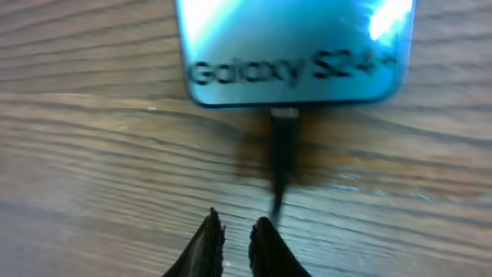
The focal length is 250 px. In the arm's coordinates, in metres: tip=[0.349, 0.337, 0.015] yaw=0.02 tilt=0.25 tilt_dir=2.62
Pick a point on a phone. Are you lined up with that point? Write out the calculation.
Phone: pixel (279, 53)
Going straight down, the gripper lands at: (253, 199)
Offset right in the image ≈ 0.009 m
Offset up in the image ≈ 0.064 m
Image right, in the arm's axes = (cos(yaw), sin(yaw)) = (cos(0.02), sin(0.02)) = (1.000, 0.020)
Image up, in the arm's axes = (-sin(yaw), cos(yaw)) = (-0.020, 1.000)
Move = offset right · image right + offset up · image up = 0.009 · (1.000, 0.020) + 0.064 · (-0.020, 1.000) = (0.008, 0.064) m
Target = tip + move = (0.349, 0.337) + (0.008, 0.064) = (0.357, 0.401) m
Distance to move = √(0.008² + 0.064²) = 0.064 m
Lined up (within 0.02 m)? 0.064 ≥ 0.02, so no
